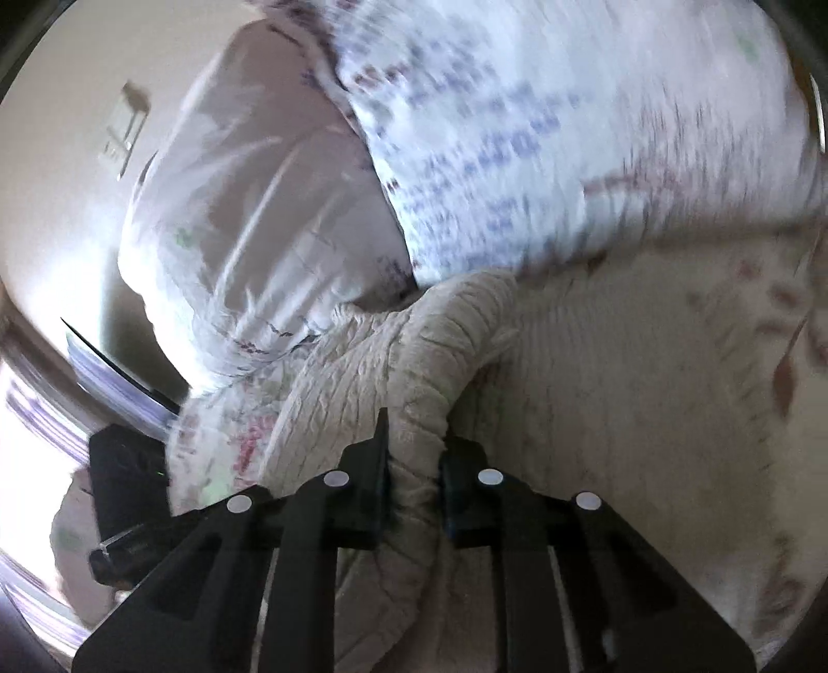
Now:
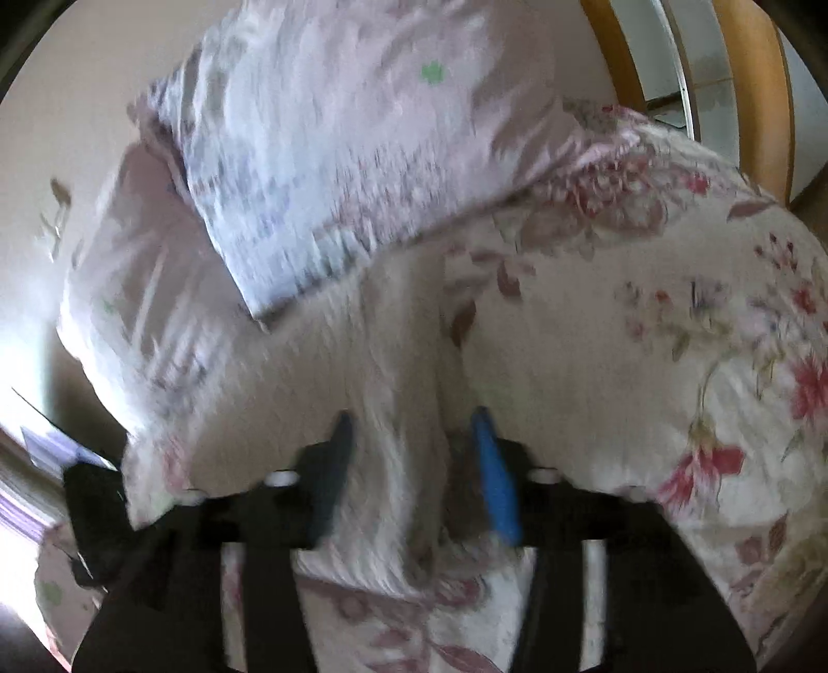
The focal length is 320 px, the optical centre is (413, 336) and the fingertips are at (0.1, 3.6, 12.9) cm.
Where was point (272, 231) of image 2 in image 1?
[511, 162]
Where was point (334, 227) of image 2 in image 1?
[621, 185]
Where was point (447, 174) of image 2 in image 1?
[764, 176]
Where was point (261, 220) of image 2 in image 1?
[491, 140]
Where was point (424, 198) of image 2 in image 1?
[738, 195]
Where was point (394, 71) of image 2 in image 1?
[709, 20]
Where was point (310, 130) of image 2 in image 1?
[603, 36]
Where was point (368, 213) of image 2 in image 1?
[674, 185]
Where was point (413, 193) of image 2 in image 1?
[730, 183]
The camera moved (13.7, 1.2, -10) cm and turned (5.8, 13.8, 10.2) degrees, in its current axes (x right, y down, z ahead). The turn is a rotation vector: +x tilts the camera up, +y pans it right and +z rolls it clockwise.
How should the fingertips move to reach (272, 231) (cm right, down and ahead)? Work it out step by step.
Same point in image 1: (511, 162)
Lens distortion: too large to triangulate
Estimated depth ≈ 28.0 cm
Right of the camera ≈ -13.8 cm
Down from the camera ≈ -10.3 cm
Offset = (right, down, depth) - fingertips = (-13.8, -10.3, 28.0) - (0.1, 3.6, 12.9) = (-13.9, -13.9, 15.1) cm
If I closed now, would that point be between the fingertips? no
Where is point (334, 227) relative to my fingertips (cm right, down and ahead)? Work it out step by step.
Same point in image 1: (621, 185)
Lens distortion: too large to triangulate
Estimated depth ≈ 27.0 cm
Right of the camera ≈ -7.1 cm
Down from the camera ≈ -9.8 cm
Offset = (right, down, depth) - fingertips = (-7.1, -9.8, 27.0) - (0.1, 3.6, 12.9) = (-7.2, -13.4, 14.1) cm
If I closed now, would that point be between the fingertips? no
